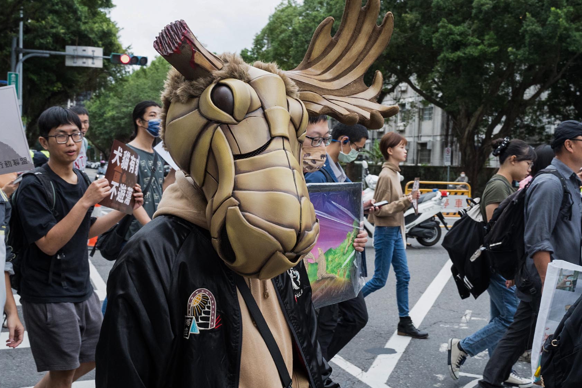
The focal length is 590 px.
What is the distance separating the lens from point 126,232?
3986mm

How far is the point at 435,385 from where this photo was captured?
466cm

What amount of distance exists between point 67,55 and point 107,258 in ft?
56.0

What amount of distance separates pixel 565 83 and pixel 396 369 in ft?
71.3

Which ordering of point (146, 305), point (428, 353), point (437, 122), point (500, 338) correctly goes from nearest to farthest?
point (146, 305) → point (500, 338) → point (428, 353) → point (437, 122)

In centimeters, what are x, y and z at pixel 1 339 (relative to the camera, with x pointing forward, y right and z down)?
(551, -277, 139)

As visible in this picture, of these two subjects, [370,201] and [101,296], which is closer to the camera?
[370,201]

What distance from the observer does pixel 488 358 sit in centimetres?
537

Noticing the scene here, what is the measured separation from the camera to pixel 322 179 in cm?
387

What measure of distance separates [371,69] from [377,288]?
54.9 feet

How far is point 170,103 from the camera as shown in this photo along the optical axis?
1.65m

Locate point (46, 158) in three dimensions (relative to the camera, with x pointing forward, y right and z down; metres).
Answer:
(5.93, -2.49, -0.36)

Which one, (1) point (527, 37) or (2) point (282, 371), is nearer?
(2) point (282, 371)

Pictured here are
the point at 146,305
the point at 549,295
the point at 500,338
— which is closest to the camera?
the point at 146,305

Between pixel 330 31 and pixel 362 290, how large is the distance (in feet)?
13.7

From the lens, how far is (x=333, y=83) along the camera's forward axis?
75.9 inches

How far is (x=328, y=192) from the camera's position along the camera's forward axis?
132 inches

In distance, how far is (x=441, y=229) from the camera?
14935 millimetres

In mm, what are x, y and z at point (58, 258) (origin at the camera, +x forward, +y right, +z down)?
(3032, -1213, 338)

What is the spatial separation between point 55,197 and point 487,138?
23.8 meters

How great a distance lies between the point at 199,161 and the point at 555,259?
2787mm

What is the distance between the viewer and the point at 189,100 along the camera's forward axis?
5.16 ft

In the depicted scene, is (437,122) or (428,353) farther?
(437,122)
